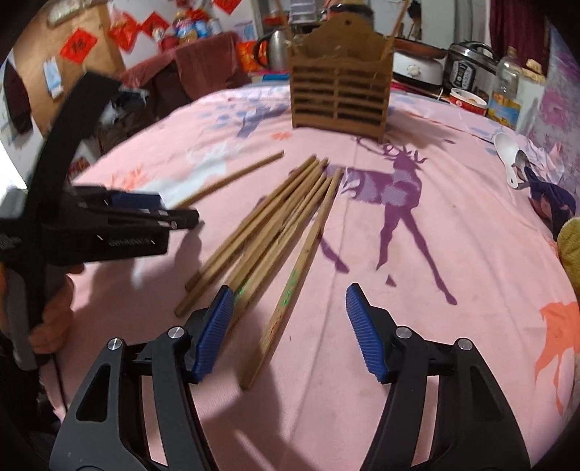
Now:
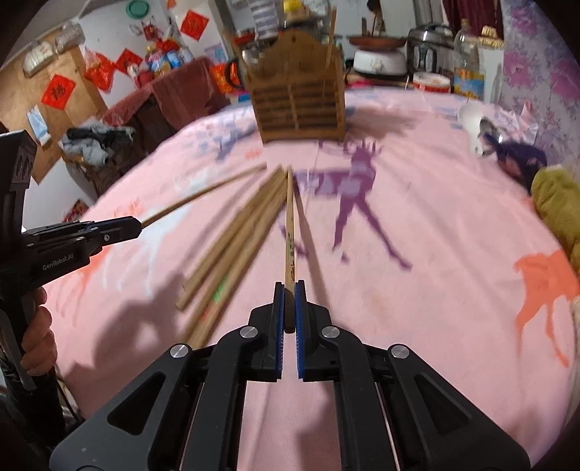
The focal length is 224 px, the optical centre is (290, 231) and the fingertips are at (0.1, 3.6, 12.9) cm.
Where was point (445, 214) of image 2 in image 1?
[486, 247]
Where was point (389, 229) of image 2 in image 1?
[437, 255]
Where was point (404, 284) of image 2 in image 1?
[450, 321]
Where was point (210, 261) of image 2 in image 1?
[226, 256]
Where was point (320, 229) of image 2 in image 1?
[362, 240]
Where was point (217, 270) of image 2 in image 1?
[236, 269]
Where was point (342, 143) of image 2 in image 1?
[381, 144]
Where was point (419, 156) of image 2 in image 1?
[462, 177]
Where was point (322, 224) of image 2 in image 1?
[364, 235]
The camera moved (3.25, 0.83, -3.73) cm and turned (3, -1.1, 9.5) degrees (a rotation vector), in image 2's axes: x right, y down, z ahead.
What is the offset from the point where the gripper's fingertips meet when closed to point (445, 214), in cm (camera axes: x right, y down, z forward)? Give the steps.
Match in image 1: (486, 247)
Lens distortion: too large to triangulate
Depth ≈ 17.5 cm
Right of the camera ≈ 14.7 cm
Down from the camera ≈ -1.6 cm
Offset = (right, down, depth) - fingertips = (14.7, -1.6, 17.5) - (0.1, 3.6, 12.9) = (14.6, -5.2, 4.6) cm
Is that point where the fingertips would close? no
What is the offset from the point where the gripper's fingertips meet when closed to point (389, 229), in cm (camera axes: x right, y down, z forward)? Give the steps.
Match in image 1: (437, 255)
Lens distortion: too large to triangulate
Depth ≈ 18.0 cm
Right of the camera ≈ 8.6 cm
Down from the camera ≈ -0.2 cm
Offset = (right, down, depth) - fingertips = (8.6, -0.2, 18.0) - (0.1, 3.6, 12.9) = (8.5, -3.8, 5.1) cm
Is that point where the fingertips would close? no
